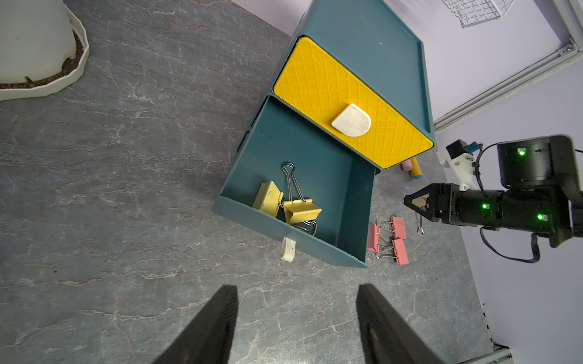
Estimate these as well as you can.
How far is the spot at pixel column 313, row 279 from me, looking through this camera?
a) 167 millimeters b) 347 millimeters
b
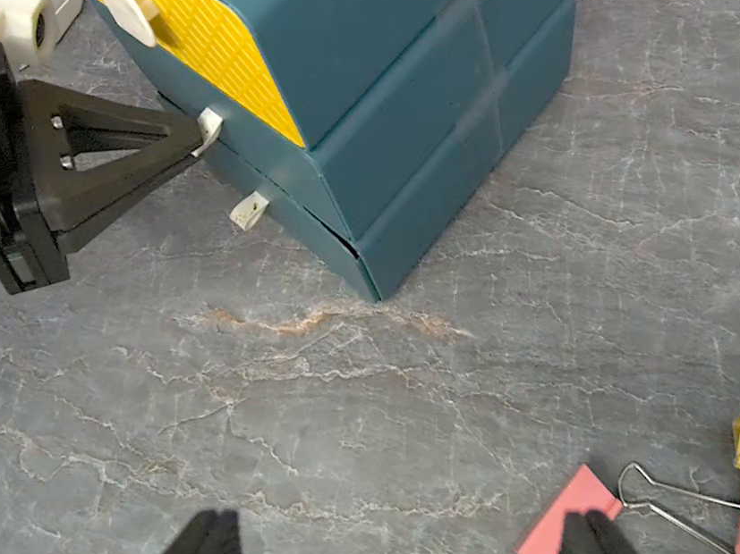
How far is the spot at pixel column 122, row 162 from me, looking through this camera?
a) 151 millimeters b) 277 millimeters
b
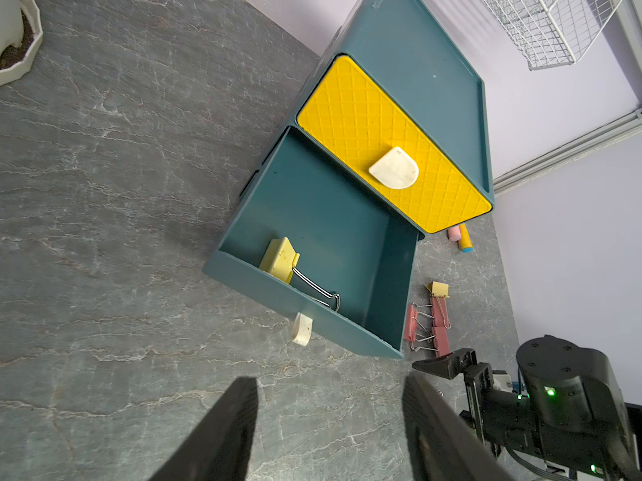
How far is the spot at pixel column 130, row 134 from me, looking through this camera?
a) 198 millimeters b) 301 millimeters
b
